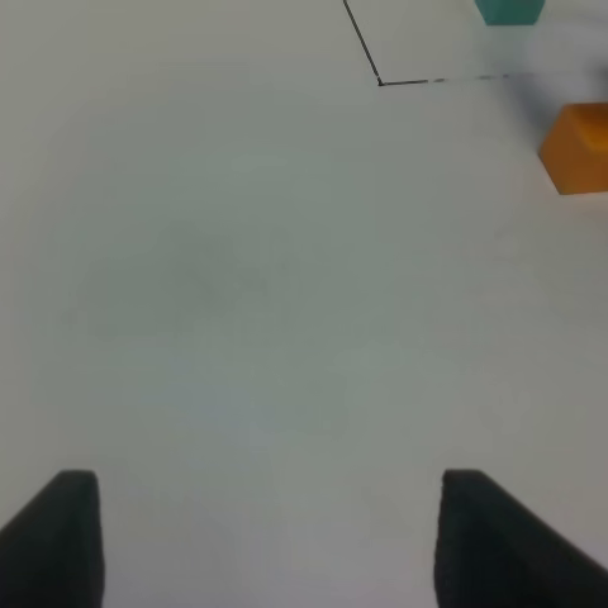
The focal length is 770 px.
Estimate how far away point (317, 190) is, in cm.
47.3
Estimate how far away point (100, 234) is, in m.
0.444
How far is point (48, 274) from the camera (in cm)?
42.6
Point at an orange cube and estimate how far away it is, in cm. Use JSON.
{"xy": [594, 146], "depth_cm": 45.2}
